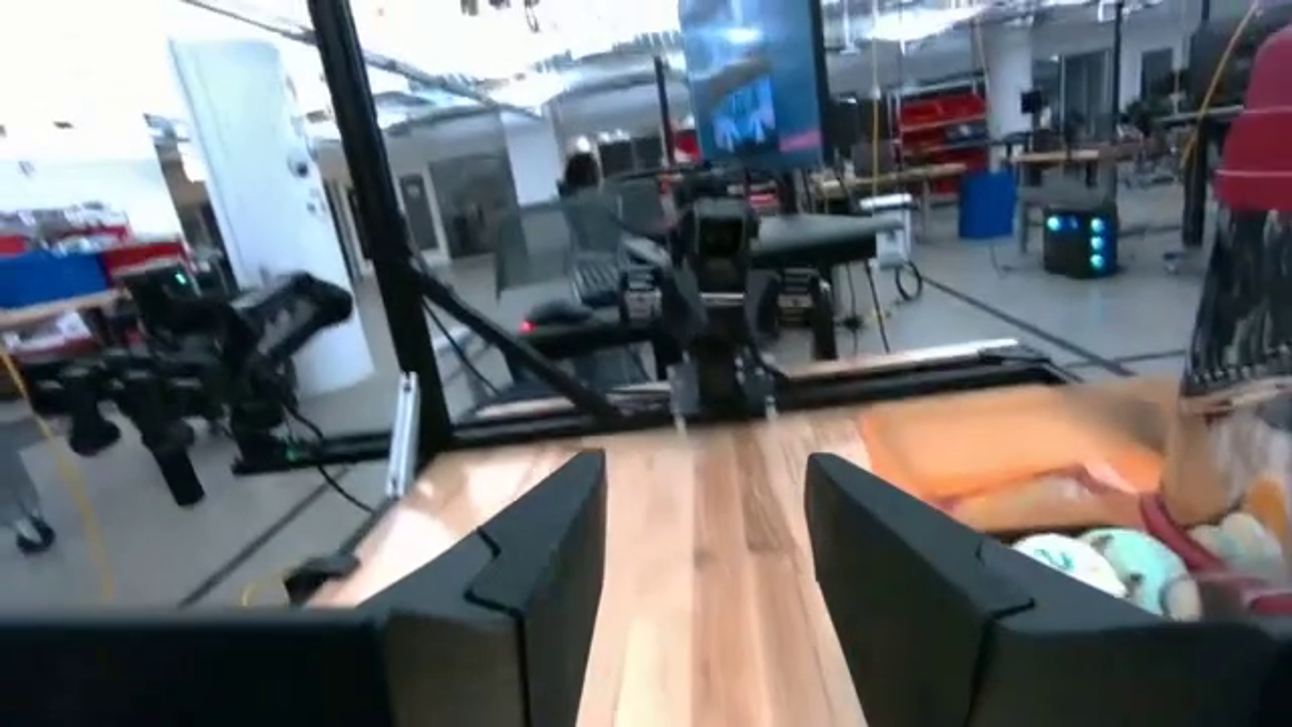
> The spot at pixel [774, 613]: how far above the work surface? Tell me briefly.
Measured up from the work surface, the spot at pixel [774, 613] is at 0 millimeters.
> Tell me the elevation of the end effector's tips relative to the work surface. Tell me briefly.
The tool tip's height over the work surface is 254 millimeters.
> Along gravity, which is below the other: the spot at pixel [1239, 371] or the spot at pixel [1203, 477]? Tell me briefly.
The one that's lower is the spot at pixel [1203, 477].
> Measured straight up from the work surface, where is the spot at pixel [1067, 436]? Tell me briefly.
Relative to the work surface, the height of the spot at pixel [1067, 436] is 18 millimeters.
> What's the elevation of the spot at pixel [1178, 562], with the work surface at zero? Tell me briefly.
Measured up from the work surface, the spot at pixel [1178, 562] is at 76 millimeters.
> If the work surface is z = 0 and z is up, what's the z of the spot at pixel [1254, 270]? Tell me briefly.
Measured up from the work surface, the spot at pixel [1254, 270] is at 216 millimeters.
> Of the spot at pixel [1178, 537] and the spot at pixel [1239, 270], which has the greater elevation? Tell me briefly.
The one that's higher is the spot at pixel [1239, 270].
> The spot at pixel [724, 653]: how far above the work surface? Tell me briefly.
The spot at pixel [724, 653] is 0 millimeters above the work surface.
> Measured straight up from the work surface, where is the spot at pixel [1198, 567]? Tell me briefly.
Measured up from the work surface, the spot at pixel [1198, 567] is at 74 millimeters.
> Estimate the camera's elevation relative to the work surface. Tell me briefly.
The lens's height over the work surface is 306 millimeters.
